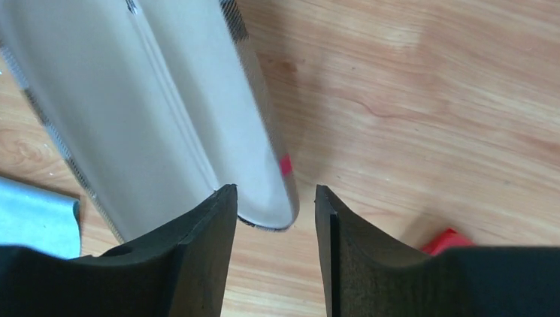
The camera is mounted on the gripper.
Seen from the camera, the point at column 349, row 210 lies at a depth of 11.1 centimeters.
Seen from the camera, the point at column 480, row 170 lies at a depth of 20.3 centimeters.
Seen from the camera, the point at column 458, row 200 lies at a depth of 21.0 centimeters.
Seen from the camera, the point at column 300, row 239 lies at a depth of 22.3 centimeters.
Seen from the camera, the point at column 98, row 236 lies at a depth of 22.8 centimeters.
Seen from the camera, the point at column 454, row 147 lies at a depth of 19.9 centimeters.
